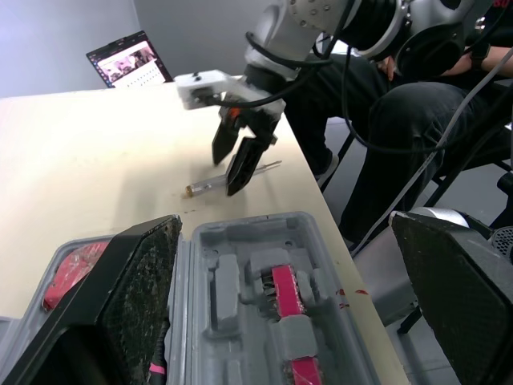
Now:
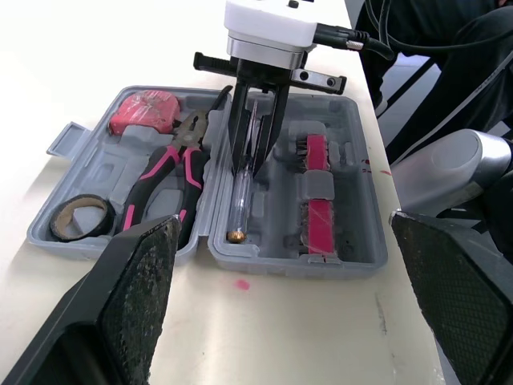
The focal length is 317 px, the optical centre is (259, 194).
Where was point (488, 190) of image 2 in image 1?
hidden
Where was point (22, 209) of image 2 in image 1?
out of view
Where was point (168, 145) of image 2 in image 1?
hidden
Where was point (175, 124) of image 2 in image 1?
hidden
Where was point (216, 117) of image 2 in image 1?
hidden
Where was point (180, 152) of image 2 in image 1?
hidden
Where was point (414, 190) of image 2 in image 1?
[386, 275]
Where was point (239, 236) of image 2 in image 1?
out of view
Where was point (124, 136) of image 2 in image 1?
hidden
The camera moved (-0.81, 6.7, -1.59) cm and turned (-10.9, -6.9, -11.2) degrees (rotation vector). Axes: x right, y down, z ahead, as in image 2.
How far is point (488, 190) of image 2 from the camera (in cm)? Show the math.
Match in image 1: hidden, so can't triangulate
Depth ≈ 36.7 cm
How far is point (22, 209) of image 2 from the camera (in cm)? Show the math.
Match in image 1: out of view, so can't triangulate
Depth ≈ 25.0 cm
